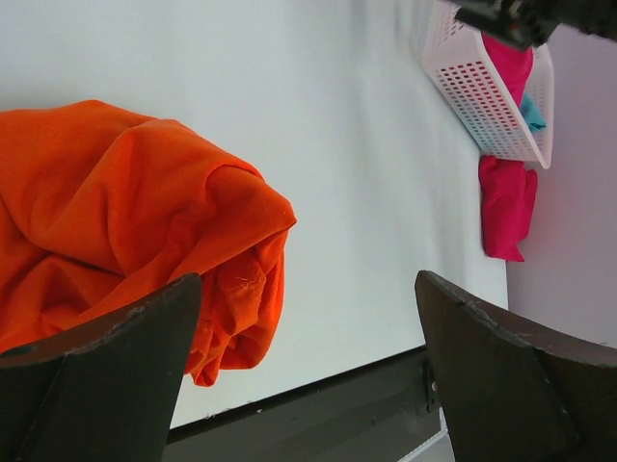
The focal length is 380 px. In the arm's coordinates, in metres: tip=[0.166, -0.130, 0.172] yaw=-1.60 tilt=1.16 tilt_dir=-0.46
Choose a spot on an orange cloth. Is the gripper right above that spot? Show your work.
Orange cloth: at (120, 202)
Going straight down, the gripper lands at: (247, 278)
Error right in the picture ~ -0.048 m
Error up in the picture ~ 0.036 m
Picture right, in the arm's axes = (cos(yaw), sin(yaw)) = (cos(-1.60), sin(-1.60)) = (-0.029, -1.000)
Picture up, in the arm's axes = (-sin(yaw), cos(yaw)) = (1.000, -0.029)
Move = error right * picture right + error up * picture up = -0.048 * (-0.029, -1.000) + 0.036 * (1.000, -0.029) = (0.037, 0.047) m
Target = tip + move = (0.166, -0.130) + (0.037, 0.047) = (0.203, -0.083) m
Distance to move = sqrt(0.037**2 + 0.047**2) = 0.060 m
Lined up (within 0.02 m)? 0.060 >= 0.02, so no
